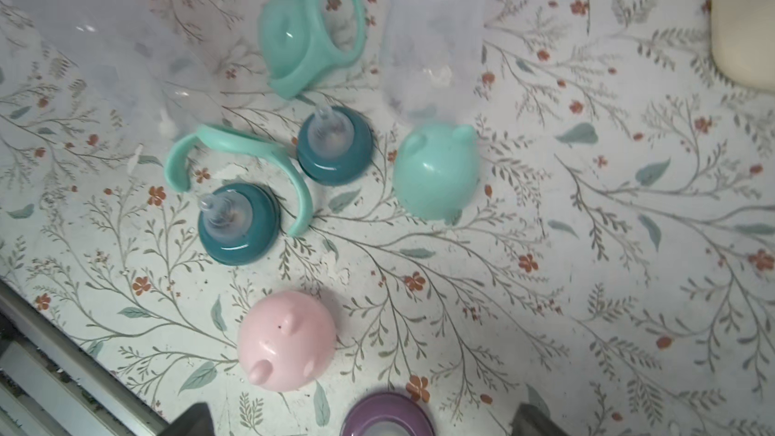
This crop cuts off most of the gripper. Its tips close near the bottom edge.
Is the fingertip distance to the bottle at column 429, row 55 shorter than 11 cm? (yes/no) No.
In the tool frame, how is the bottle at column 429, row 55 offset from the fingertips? 4.1 cm right, 10.2 cm up, 17.1 cm forward.
